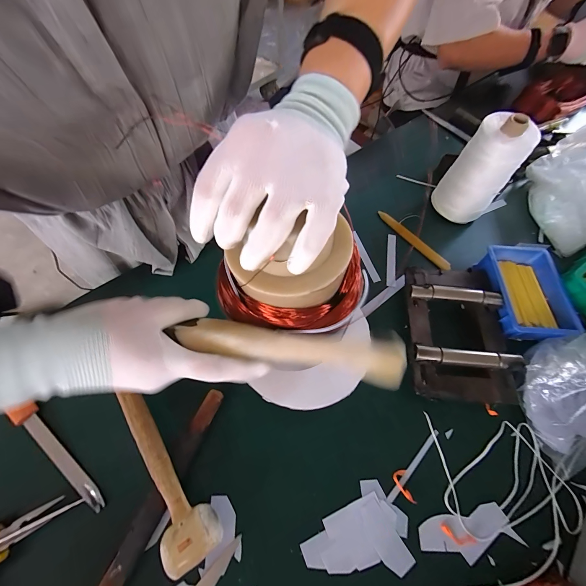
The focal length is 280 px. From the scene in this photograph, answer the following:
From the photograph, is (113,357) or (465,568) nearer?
(113,357)

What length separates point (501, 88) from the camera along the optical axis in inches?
30.39

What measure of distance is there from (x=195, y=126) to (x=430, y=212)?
0.473 metres

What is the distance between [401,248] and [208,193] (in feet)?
1.331

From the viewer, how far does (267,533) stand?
0.316 meters

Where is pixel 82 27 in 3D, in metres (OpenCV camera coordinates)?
(-0.118, -0.149, 0.154)

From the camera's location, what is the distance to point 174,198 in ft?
1.275

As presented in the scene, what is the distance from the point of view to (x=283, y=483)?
0.345 meters

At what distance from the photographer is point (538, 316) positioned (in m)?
0.412

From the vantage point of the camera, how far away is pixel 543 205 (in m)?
0.526

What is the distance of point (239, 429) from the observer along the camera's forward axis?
0.367m

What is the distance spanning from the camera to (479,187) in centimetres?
46.9

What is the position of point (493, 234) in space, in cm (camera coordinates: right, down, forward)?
(42.5, -12.4, 58.4)

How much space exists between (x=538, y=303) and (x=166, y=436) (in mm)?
563

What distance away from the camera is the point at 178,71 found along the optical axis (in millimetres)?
210

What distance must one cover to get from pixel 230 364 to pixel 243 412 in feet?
0.606

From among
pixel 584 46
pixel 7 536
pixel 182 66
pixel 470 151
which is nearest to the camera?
pixel 182 66

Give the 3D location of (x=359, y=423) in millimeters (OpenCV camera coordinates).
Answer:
(87, 172, 362)

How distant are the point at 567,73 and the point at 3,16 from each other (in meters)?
1.073

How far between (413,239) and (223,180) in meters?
0.429

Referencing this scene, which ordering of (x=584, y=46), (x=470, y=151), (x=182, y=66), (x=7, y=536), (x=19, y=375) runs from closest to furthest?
1. (x=19, y=375)
2. (x=182, y=66)
3. (x=7, y=536)
4. (x=470, y=151)
5. (x=584, y=46)

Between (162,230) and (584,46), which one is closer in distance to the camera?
(162,230)

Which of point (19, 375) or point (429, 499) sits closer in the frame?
point (19, 375)
